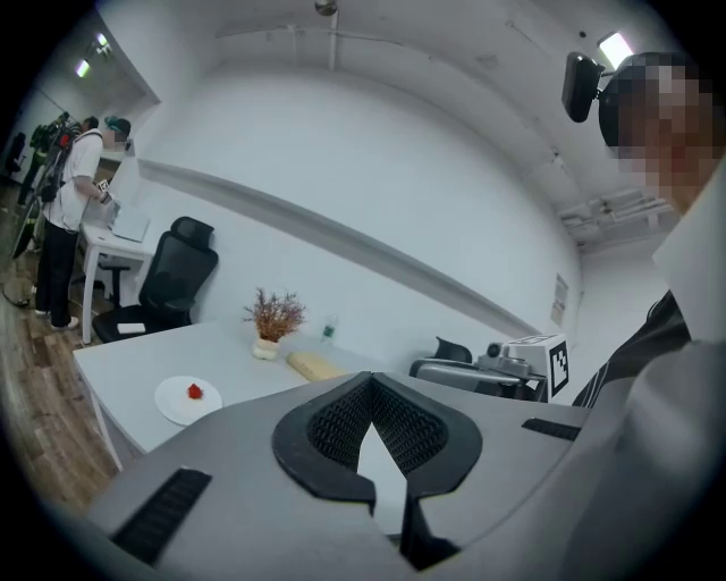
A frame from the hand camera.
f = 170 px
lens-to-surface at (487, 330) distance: 51 in
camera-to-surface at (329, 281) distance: 43 in
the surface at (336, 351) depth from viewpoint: 40 in
